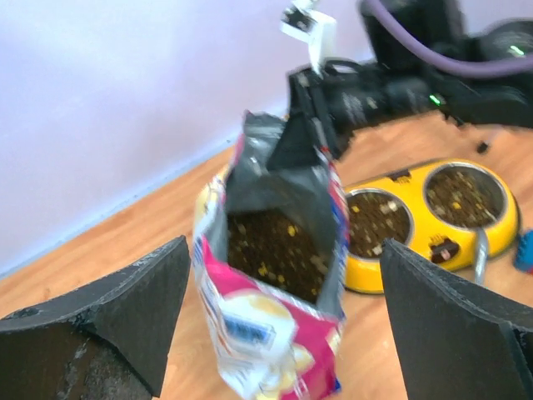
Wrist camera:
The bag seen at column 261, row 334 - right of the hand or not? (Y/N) N
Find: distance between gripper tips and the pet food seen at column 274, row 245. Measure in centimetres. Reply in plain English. 39.7 centimetres away.
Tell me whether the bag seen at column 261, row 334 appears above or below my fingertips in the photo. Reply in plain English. The bag seen at column 261, row 334 appears below the fingertips in the photo.
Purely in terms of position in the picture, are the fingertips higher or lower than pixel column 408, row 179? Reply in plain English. The fingertips are lower in the picture.
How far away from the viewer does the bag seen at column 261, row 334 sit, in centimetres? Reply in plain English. 30.6 centimetres from the camera.
